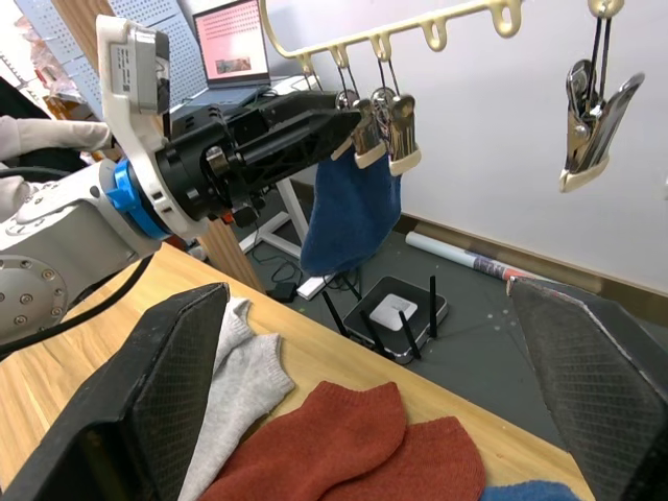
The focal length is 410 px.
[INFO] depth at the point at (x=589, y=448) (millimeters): 73
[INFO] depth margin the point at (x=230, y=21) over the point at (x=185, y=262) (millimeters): 653
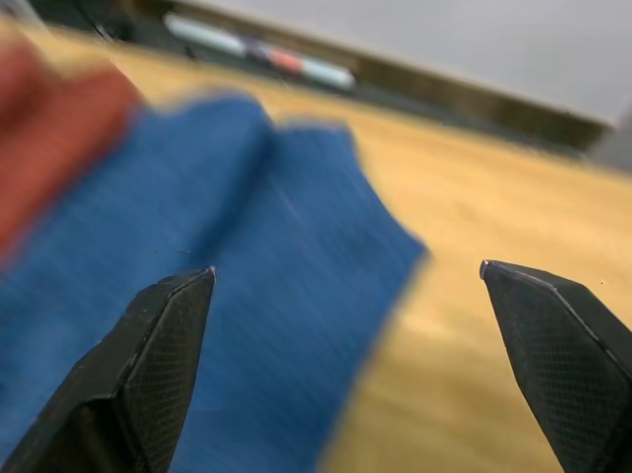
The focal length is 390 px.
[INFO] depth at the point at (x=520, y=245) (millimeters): 176
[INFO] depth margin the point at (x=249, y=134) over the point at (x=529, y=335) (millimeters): 90
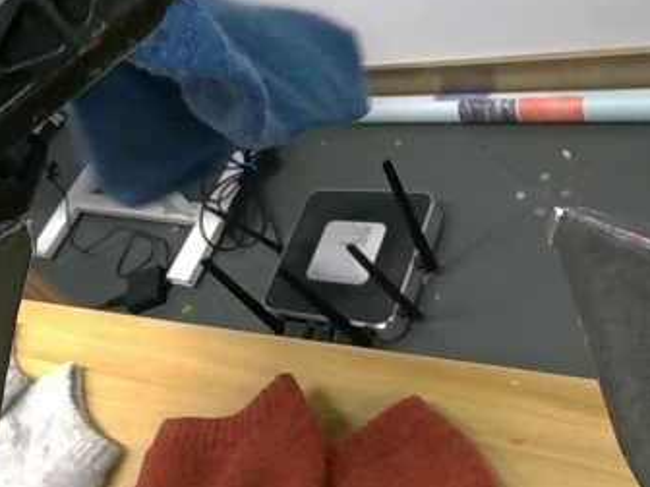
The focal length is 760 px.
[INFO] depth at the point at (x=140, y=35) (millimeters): 131
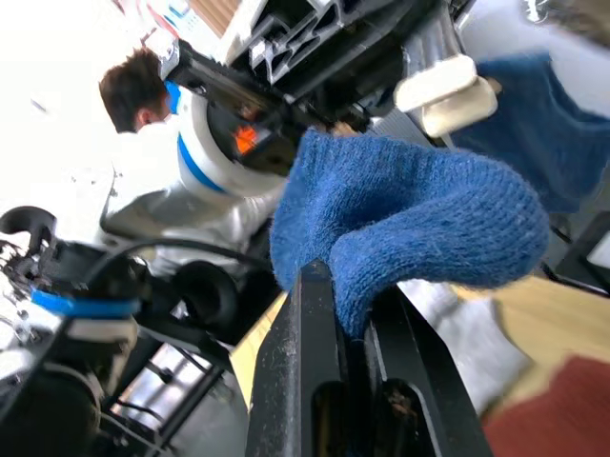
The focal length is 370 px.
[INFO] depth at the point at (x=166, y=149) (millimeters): 200
